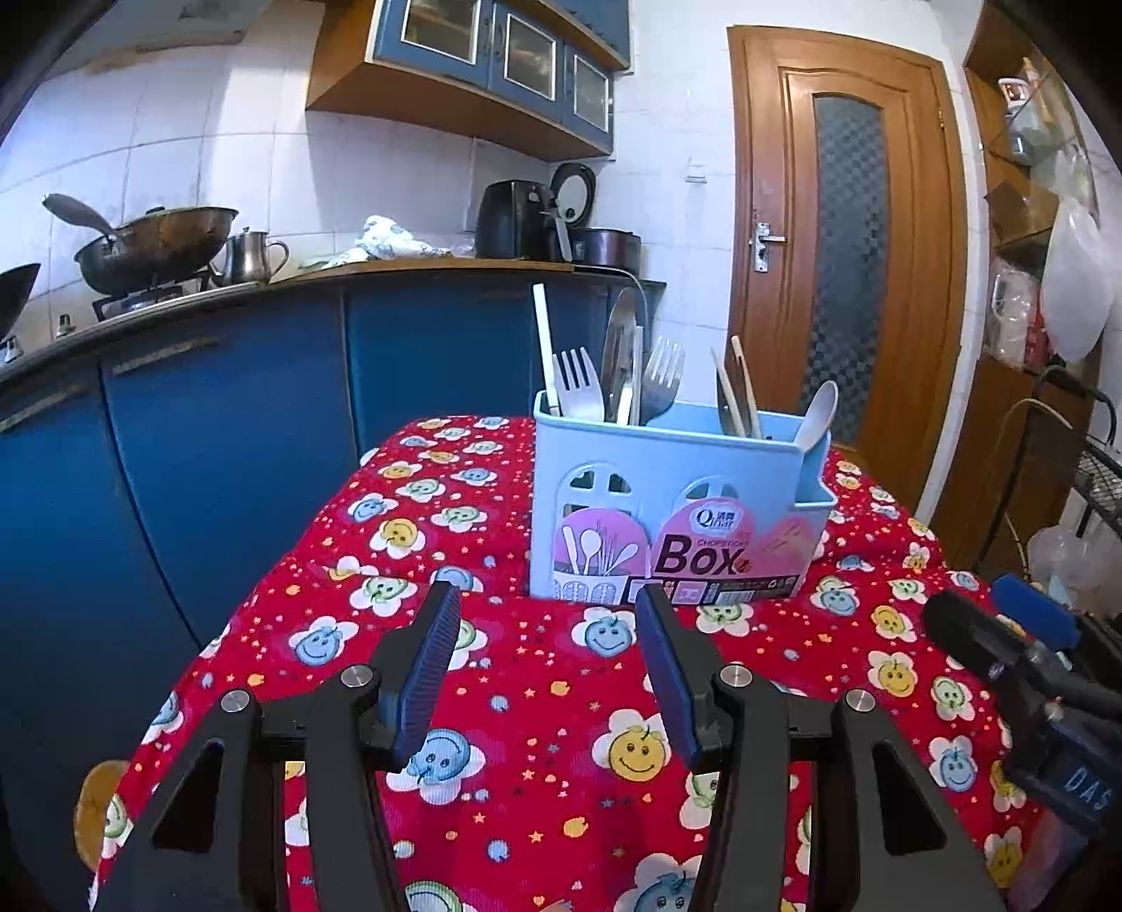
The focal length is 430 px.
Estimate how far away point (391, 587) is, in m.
0.249
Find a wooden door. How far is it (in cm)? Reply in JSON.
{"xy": [842, 246], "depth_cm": 103.6}
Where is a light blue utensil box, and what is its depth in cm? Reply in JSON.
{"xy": [674, 506], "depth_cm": 22.1}
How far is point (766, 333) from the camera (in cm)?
130.5
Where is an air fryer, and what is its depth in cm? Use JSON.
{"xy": [512, 218], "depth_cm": 107.1}
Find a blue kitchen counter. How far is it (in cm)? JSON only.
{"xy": [211, 393], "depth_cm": 42.8}
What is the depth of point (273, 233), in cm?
78.0
